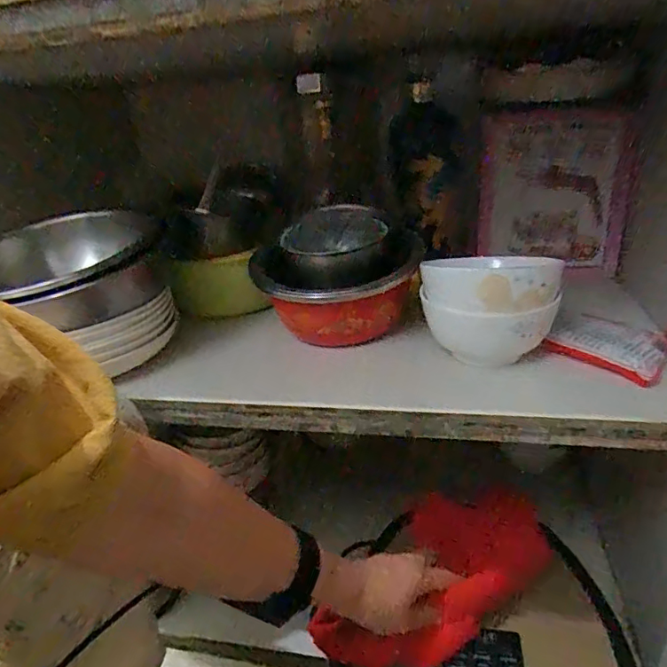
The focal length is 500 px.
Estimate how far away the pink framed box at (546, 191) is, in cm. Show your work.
Edge pixels: (568, 108), (569, 267)
Real span ≈ 21.4 cm
Span in the image = √((569 − 568)² + (267 − 108)²) = 159 px
Distance from the camera = focal length × real span / span in the image = 500 × 21.4 / 159 = 67.3 cm
